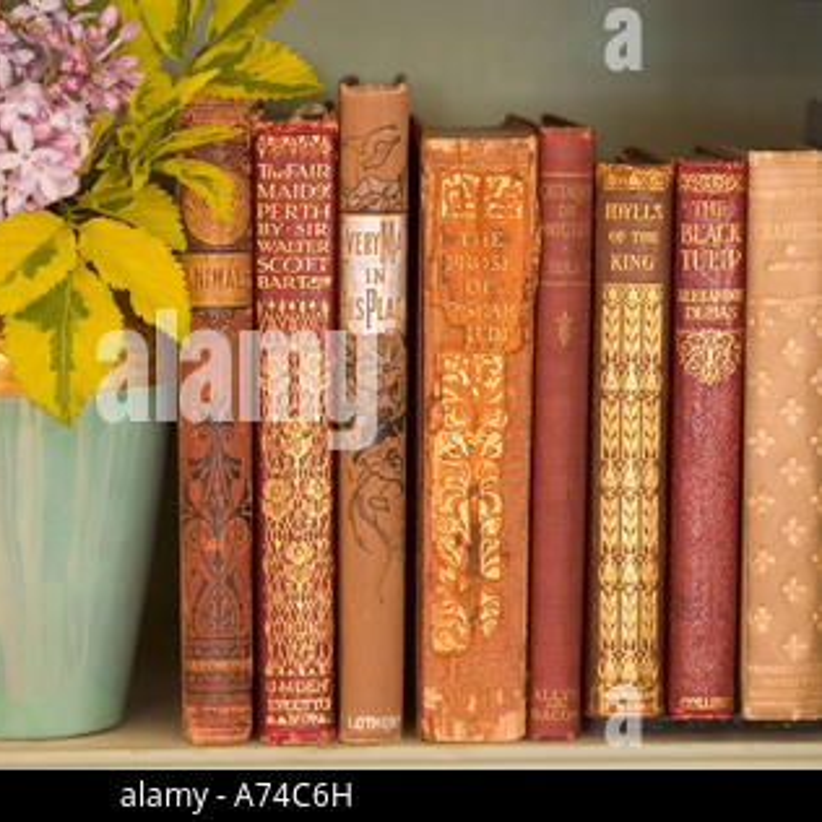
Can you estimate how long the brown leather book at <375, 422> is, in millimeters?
~193 millimeters
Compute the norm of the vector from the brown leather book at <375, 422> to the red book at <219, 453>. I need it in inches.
~1.9 inches
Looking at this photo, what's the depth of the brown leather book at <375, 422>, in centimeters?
~87.4 centimeters
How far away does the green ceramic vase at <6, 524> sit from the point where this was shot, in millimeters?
~874 millimeters
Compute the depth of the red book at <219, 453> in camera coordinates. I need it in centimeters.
~87.5 centimeters
